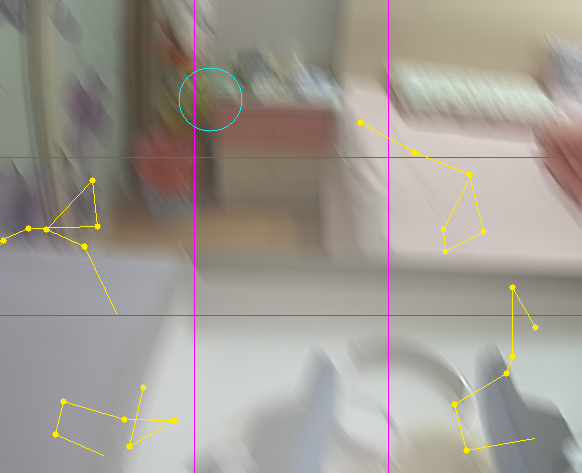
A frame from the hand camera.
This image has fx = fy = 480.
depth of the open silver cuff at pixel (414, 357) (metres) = 0.2
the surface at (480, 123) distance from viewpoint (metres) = 1.6
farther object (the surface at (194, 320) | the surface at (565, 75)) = surface at (565, 75)
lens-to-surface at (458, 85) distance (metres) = 1.7
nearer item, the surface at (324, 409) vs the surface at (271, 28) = surface at (324, 409)
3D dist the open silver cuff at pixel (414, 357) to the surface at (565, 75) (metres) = 2.0
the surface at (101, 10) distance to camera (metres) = 1.5
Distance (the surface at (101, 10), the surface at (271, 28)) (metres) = 0.8
